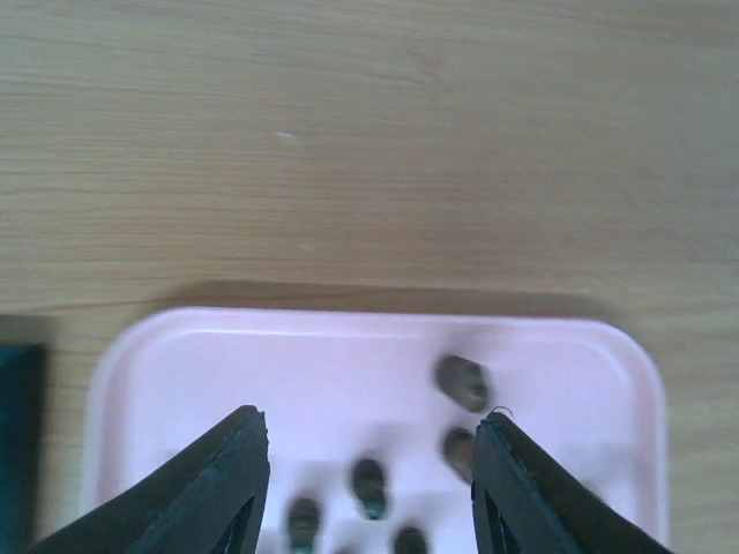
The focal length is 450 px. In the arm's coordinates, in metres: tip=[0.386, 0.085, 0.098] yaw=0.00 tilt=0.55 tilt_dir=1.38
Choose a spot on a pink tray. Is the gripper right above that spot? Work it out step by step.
Pink tray: pixel (342, 381)
Going straight down, the gripper lands at: (350, 380)
Gap right in the image: about -0.003 m
Gap up in the image: about 0.000 m
Image right, in the arm's axes = (cos(yaw), sin(yaw)) = (cos(0.00), sin(0.00)) = (1.000, 0.000)
Image up, in the arm's axes = (-sin(yaw), cos(yaw)) = (0.000, 1.000)
Move = gap right * image right + gap up * image up = -0.003 * (1.000, 0.000) + 0.000 * (0.000, 1.000) = (-0.003, 0.000) m
Target = tip + move = (0.386, 0.085) + (-0.003, 0.000) = (0.383, 0.085) m
Distance to move = sqrt((-0.003)^2 + 0.000^2) = 0.003 m
Lined up (within 0.02 m)? 0.003 < 0.02, so yes
